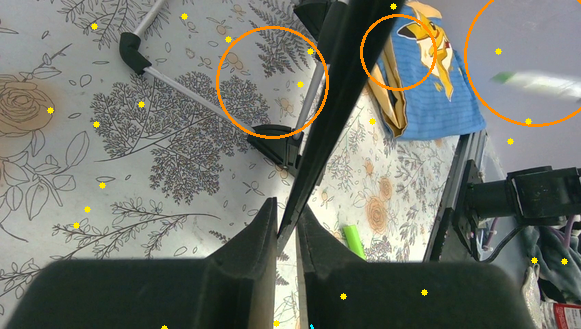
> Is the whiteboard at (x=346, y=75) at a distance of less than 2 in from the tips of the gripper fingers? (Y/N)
N
